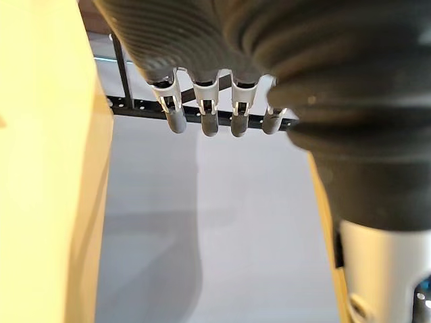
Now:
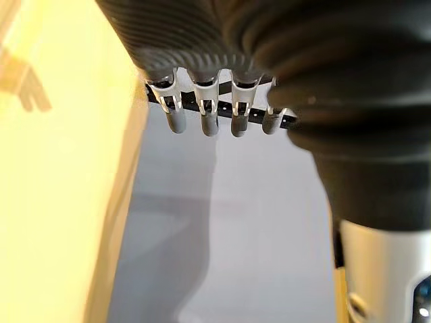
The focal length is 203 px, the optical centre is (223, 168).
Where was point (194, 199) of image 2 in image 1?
[179, 211]
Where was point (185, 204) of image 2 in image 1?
[170, 218]
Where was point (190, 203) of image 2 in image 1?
[175, 217]
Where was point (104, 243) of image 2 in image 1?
[73, 284]
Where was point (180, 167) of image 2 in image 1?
[160, 179]
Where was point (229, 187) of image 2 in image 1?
[215, 194]
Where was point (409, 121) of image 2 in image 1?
on the gripper
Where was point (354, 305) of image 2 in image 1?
on the gripper
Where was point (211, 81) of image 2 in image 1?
on the gripper
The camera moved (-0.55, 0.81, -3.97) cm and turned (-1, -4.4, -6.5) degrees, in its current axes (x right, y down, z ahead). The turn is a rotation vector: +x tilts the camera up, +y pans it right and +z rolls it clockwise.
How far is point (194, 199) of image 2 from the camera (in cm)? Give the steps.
In image 1: (179, 211)
Lens distortion: small
With the camera's turn undone = (179, 211) rotated by (1, 4.4, 6.5) degrees = (191, 202)
Parallax in x = 191 − 194 = -3 px, too small to triangulate
Estimated depth ≈ 79.1 cm
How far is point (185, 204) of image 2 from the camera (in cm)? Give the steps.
In image 1: (170, 218)
Lens distortion: small
With the camera's turn undone = (170, 218) rotated by (1, 4.4, 6.5) degrees = (182, 208)
Parallax in y = 208 − 204 = 4 px, too small to triangulate
Estimated depth ≈ 78.0 cm
